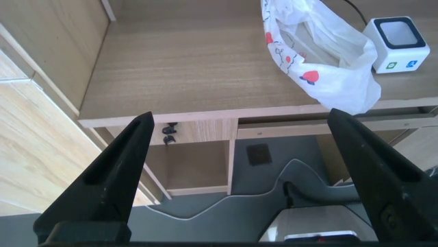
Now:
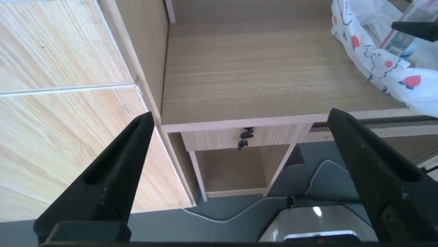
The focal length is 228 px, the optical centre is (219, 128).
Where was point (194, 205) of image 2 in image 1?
[157, 203]
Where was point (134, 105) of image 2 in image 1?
[40, 99]
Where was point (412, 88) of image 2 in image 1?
[313, 83]
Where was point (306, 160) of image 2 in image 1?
[273, 158]
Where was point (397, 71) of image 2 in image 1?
[294, 66]
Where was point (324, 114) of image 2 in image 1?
[241, 110]
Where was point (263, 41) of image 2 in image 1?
[197, 39]
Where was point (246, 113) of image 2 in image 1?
[162, 108]
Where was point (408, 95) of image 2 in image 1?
[312, 91]
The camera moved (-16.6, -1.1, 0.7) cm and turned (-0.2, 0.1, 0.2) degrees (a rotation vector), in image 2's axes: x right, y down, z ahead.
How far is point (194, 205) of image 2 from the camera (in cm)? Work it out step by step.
Match in image 1: (157, 203)
Lens distortion: small
With the camera's turn undone = (157, 203) rotated by (0.2, -0.1, -0.2) degrees = (157, 202)
Parallax in x = 157 - 194 = -37 px
Pixels from centre = 157 - 219 = -62 px
Depth = (focal length × move right - pixels from centre × move ahead) / parallax = (228 × (-16.6) - (-62) × 0.7) / (-37) = (-3784.8 - (-43.4)) / (-37) = -3741.4 / (-37) = 101.1 cm
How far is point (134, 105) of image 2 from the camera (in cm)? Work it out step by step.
Match in image 1: (40, 99)
Lens distortion: small
With the camera's turn undone = (40, 99) rotated by (0.2, -0.1, -0.2) degrees = (39, 99)
Parallax in x = 39 - 134 = -95 px
Pixels from centre = 39 - 219 = -180 px
Depth = (focal length × move right - pixels from centre × move ahead) / parallax = (228 × (-16.6) - (-180) × 0.7) / (-95) = (-3784.8 - (-126)) / (-95) = -3658.8 / (-95) = 38.5 cm
